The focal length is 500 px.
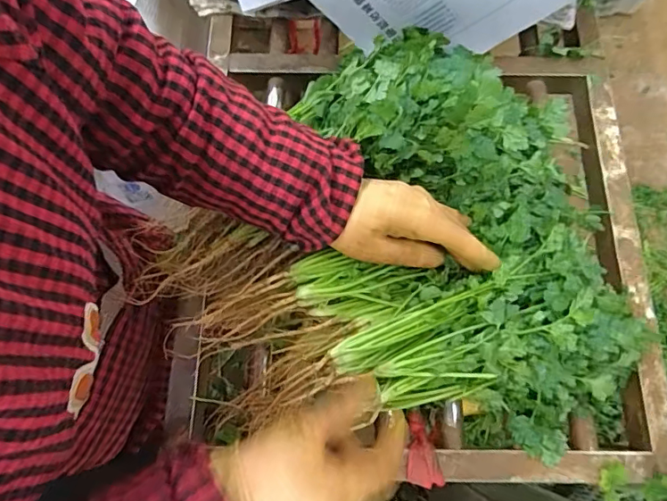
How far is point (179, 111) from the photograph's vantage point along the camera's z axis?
13.95 inches

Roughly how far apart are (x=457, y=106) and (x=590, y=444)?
0.318m

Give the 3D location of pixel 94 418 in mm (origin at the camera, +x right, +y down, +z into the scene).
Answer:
(-210, 148, 446)

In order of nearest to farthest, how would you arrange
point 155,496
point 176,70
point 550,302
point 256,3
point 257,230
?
point 155,496
point 176,70
point 550,302
point 257,230
point 256,3

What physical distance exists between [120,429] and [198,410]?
0.315ft

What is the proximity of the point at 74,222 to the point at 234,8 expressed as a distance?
15.01 inches

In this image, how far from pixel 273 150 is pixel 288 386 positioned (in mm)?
204

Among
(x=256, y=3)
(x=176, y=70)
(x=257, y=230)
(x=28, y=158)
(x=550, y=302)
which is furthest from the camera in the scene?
(x=256, y=3)

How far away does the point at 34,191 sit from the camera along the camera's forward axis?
0.858 ft

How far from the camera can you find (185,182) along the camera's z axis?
0.382 meters

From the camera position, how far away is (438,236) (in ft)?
1.329

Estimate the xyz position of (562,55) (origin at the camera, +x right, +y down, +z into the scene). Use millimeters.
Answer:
(257, -219, 553)

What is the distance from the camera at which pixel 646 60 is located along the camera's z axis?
1.562 meters

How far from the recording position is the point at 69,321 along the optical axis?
11.28 inches

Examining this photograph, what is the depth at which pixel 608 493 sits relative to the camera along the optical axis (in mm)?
422

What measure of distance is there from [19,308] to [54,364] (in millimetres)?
45

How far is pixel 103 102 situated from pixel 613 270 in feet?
1.559

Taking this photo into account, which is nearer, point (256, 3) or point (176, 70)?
point (176, 70)

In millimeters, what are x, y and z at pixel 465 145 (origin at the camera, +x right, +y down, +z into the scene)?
(120, -96, 450)

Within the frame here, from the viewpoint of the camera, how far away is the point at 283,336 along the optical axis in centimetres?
44.5

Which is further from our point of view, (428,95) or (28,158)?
(428,95)

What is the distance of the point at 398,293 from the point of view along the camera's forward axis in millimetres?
455

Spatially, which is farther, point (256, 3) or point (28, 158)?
point (256, 3)
